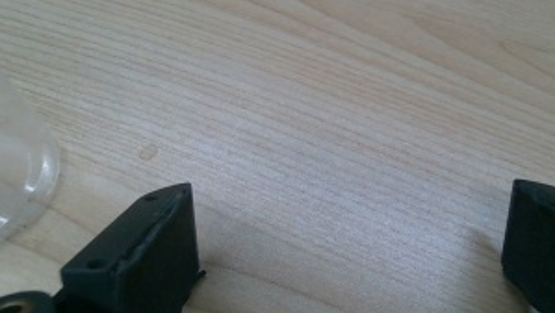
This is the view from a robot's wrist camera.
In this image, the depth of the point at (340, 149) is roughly 118 mm.
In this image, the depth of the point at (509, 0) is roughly 146 mm.
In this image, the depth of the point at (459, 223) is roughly 102 mm.
